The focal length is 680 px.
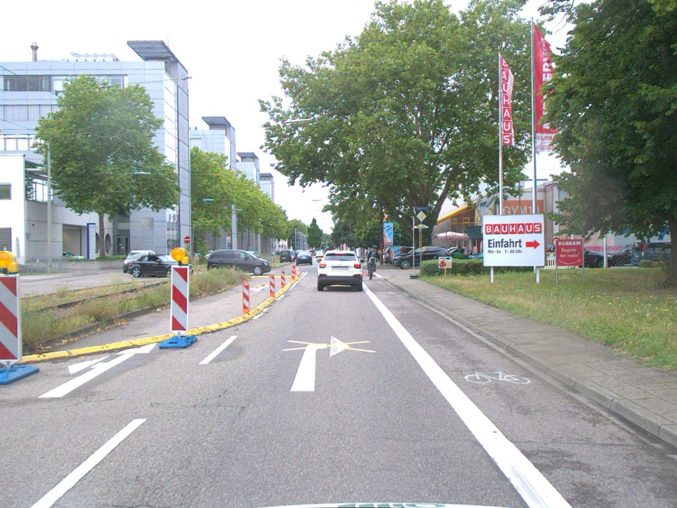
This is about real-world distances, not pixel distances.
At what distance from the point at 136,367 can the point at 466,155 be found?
45675mm

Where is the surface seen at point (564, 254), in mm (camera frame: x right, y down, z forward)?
(8909, 13, 26757)

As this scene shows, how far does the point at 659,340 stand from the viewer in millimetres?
9005

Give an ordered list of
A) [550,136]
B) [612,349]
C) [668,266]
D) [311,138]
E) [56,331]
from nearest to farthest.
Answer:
1. [612,349]
2. [56,331]
3. [668,266]
4. [550,136]
5. [311,138]

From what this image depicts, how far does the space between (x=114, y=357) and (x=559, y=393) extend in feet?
21.5

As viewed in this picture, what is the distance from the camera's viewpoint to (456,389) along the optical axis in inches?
303

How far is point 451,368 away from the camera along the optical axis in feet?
29.7

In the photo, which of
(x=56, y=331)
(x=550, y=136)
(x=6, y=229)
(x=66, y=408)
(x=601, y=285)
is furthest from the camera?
(x=6, y=229)

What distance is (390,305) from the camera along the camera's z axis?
1947 centimetres

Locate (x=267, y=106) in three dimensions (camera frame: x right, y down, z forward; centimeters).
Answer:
(-586, -1156, 5624)

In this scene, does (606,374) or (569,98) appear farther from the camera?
(569,98)

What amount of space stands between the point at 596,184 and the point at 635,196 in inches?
57.3

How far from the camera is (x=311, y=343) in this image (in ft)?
37.4

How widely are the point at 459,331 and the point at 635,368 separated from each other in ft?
16.7

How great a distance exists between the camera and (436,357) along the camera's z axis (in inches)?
392

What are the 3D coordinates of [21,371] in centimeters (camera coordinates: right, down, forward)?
(-399, 141, 873)

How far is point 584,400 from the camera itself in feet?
23.4

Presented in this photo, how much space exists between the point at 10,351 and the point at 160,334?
451 cm

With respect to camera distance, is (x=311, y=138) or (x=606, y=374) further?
(x=311, y=138)

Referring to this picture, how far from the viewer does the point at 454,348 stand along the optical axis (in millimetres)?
10989

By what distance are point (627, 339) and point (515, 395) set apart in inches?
130

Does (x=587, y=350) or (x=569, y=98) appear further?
(x=569, y=98)

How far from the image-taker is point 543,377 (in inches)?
337
